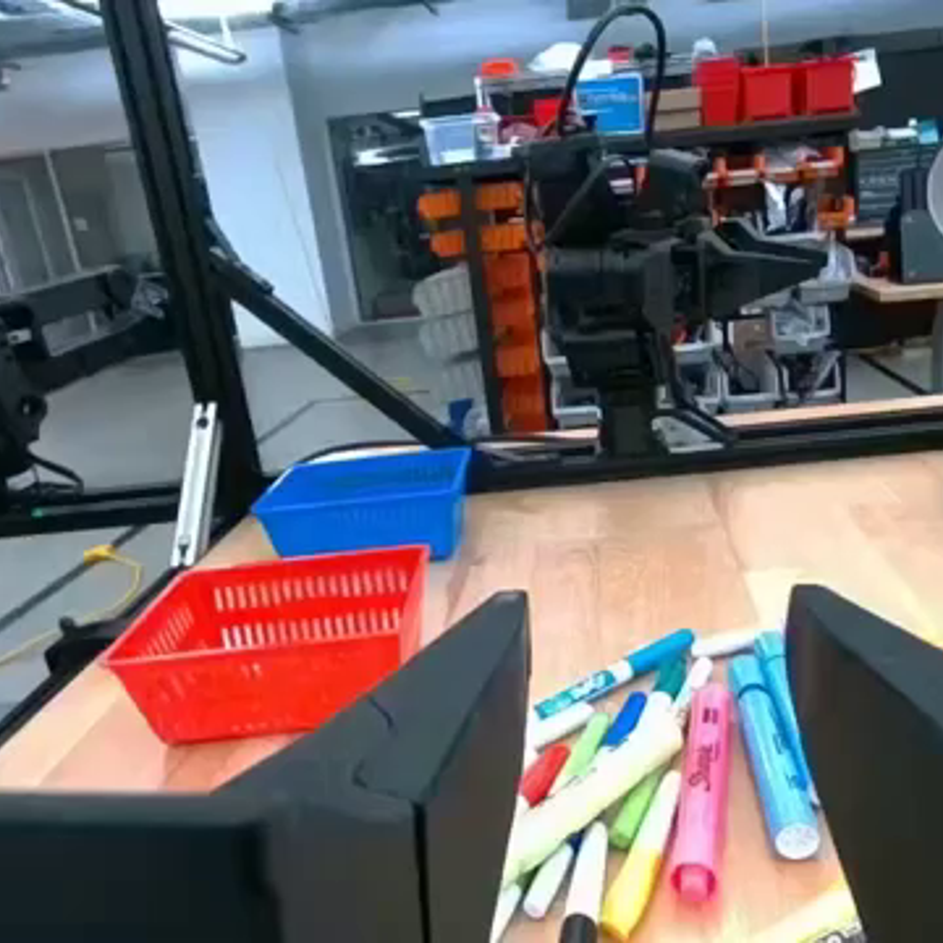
Operator: Which way would a fan aimed from the red cap @ (x=540, y=781) at the pink highlighter @ (x=698, y=847) push the air, right or left as seen by the camera?
A. left
B. right
Robot: B
Operator: To reach the red cap @ (x=540, y=781) starting at the pink highlighter @ (x=698, y=847), which would be the wrong way to move in the image, right or left?
A. left
B. right
Robot: B
